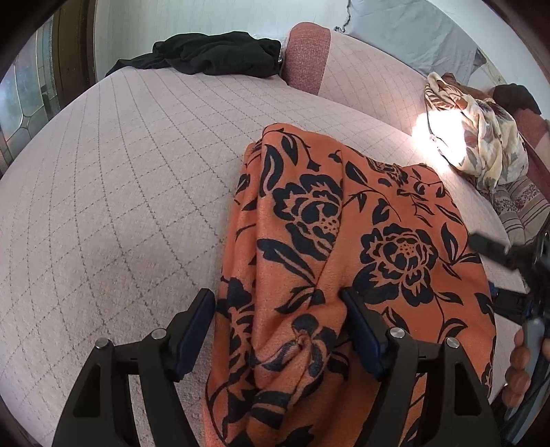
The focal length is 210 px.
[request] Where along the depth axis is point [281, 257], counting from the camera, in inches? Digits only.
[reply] 4.0
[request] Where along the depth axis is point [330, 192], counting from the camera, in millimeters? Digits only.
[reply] 139
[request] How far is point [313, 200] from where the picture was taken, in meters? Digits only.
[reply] 0.130
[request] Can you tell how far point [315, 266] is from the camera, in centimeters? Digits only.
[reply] 10.5
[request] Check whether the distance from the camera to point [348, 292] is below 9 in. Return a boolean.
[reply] true
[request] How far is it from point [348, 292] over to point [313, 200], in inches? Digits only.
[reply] 2.4
